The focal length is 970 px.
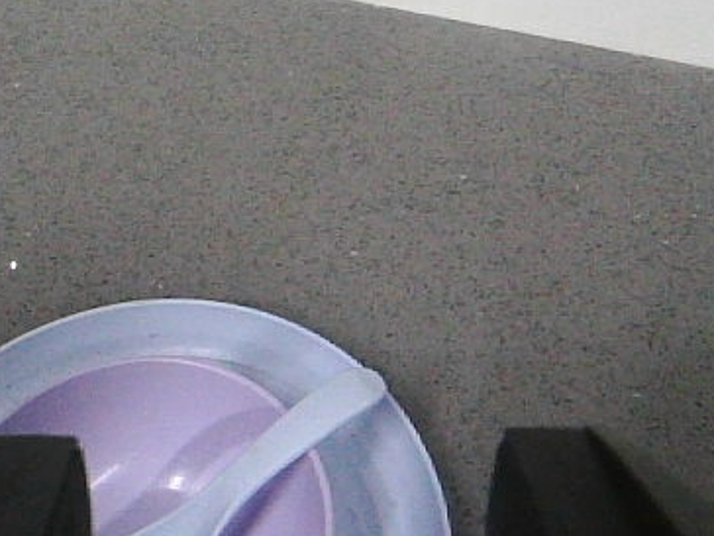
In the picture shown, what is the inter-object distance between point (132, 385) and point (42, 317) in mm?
108

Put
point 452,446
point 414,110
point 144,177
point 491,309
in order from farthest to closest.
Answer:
point 414,110 → point 144,177 → point 491,309 → point 452,446

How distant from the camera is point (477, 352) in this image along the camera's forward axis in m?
0.453

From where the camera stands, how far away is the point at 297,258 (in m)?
0.490

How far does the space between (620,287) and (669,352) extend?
0.135 ft

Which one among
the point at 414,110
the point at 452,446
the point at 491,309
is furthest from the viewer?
the point at 414,110

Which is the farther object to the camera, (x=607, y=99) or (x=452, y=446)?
(x=607, y=99)

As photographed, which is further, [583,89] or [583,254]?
[583,89]

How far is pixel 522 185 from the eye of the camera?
1.734 feet

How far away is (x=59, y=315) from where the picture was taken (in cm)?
46.2

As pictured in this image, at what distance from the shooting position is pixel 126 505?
386mm

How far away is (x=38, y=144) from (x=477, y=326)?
26.9 cm

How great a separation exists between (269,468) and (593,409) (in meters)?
0.162

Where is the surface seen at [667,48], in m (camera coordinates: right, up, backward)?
(0.187, 0.133, -0.601)

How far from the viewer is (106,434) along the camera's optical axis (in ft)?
1.257

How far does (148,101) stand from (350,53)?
0.425 ft

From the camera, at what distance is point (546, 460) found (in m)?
0.107

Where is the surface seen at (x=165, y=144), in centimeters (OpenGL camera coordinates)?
(-10.9, 7.1, -54.5)

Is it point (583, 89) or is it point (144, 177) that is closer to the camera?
point (144, 177)

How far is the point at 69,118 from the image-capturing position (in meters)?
0.557

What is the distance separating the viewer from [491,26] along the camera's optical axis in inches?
24.67

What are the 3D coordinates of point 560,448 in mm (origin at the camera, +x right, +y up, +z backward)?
(22, -20, -109)

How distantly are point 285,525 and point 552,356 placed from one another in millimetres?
156
